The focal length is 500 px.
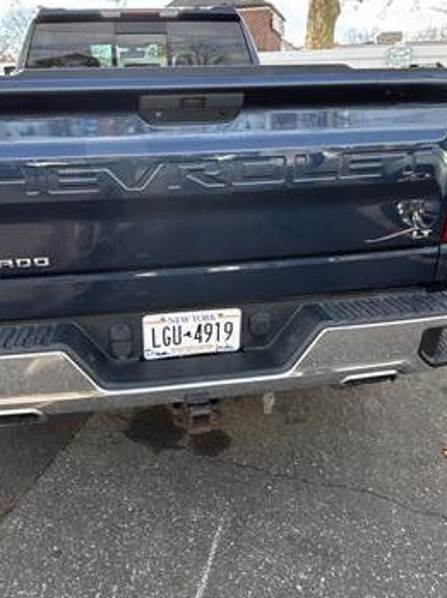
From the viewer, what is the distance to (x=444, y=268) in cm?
217

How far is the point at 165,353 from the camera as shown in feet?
6.51

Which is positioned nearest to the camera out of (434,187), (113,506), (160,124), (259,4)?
(160,124)

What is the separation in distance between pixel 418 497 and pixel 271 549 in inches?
30.7

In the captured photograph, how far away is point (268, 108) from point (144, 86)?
45cm

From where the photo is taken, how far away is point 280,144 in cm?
176

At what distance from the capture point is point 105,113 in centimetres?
160

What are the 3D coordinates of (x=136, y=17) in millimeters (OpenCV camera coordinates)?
(-639, -2070, 3379)

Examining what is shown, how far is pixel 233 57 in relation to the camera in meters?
3.75

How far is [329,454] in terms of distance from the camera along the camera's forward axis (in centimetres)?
275

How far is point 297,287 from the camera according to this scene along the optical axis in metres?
2.05

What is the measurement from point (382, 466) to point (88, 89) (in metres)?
2.27

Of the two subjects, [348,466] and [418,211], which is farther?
[348,466]

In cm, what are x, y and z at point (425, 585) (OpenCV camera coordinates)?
(76, 107, 213)

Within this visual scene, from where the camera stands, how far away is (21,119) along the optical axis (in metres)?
1.53

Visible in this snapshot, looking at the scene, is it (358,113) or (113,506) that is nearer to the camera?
(358,113)

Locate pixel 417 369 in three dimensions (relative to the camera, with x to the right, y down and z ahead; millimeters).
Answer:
(789, 272, 2182)

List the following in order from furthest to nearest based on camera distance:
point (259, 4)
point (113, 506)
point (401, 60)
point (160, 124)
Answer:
point (259, 4) → point (401, 60) → point (113, 506) → point (160, 124)

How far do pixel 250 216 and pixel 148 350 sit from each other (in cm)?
65

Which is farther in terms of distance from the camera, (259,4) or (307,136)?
(259,4)

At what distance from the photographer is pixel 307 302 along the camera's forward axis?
2.09 meters

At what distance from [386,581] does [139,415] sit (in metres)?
1.44

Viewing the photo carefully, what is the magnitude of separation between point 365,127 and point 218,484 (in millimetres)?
1761
